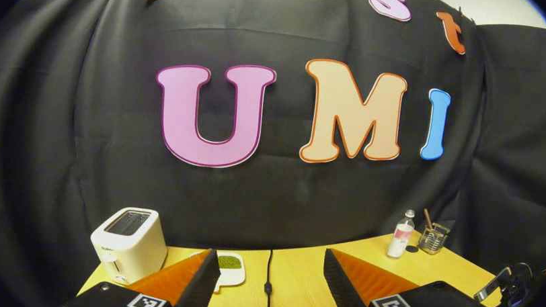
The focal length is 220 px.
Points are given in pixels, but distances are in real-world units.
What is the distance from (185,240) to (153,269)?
6.84 inches

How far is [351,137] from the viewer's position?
565 millimetres

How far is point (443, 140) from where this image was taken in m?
0.654

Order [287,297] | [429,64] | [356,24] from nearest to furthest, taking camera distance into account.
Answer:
[287,297], [356,24], [429,64]

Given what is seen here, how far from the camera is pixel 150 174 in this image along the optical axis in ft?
1.683

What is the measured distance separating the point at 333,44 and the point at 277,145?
36.1 cm

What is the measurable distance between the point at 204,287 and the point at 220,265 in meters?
0.471

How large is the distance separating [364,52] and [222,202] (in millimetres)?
639

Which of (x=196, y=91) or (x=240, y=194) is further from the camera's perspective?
(x=240, y=194)

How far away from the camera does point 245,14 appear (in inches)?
18.72

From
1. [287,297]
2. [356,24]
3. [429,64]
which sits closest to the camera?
[287,297]

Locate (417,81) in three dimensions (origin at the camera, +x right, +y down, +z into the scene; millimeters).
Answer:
(491, -281, 574)

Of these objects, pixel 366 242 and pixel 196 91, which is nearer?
pixel 196 91

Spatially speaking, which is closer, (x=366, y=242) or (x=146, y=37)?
(x=146, y=37)

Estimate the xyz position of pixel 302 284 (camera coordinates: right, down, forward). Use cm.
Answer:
(7.6, 37.4, 44.4)

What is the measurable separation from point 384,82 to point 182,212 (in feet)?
2.385

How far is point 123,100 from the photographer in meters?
0.465

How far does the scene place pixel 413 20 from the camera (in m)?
0.530

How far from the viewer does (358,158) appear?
0.590m

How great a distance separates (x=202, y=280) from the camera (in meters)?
0.100

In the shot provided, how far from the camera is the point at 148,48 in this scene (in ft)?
1.493

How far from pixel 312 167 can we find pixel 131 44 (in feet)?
2.178

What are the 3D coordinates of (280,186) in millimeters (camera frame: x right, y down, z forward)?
(21, 101, 571)
